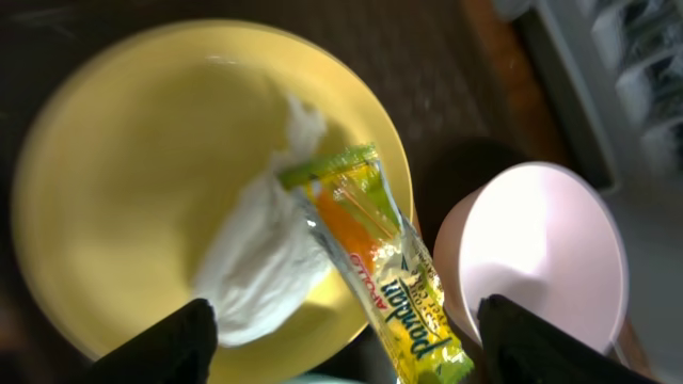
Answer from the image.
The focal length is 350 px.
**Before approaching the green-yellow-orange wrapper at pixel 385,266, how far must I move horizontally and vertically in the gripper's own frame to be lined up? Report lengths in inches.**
You'd move 0.9 in to the right and 1.5 in down.

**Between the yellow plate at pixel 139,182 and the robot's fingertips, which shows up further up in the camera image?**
In the camera image, the yellow plate at pixel 139,182 appears further up.

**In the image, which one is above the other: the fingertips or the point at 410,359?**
In the image, the fingertips are above the point at 410,359.

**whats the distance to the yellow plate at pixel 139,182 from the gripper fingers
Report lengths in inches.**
It measures 5.5 in.

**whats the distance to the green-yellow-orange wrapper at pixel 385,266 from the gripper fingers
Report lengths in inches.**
It measures 3.3 in.

